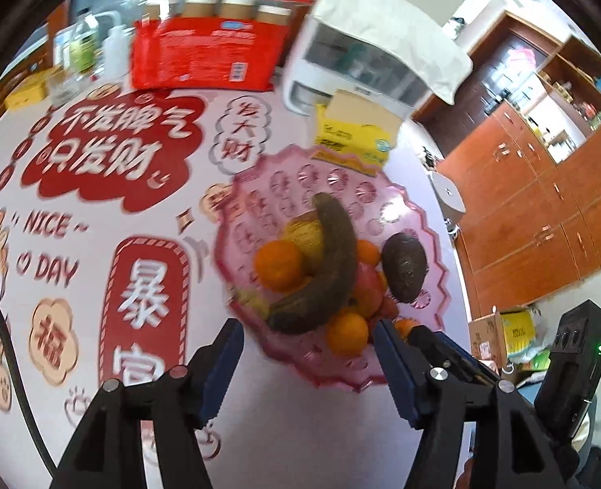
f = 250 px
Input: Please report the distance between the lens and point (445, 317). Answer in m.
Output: 0.339 m
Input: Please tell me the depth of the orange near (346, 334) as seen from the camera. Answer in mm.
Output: 205 mm
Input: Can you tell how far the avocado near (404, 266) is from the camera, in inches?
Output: 10.3 in
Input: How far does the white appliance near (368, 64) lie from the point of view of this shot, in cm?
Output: 33.8 cm
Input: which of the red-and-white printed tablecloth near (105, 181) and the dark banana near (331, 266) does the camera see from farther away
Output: the red-and-white printed tablecloth
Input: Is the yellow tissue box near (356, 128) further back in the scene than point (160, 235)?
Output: yes
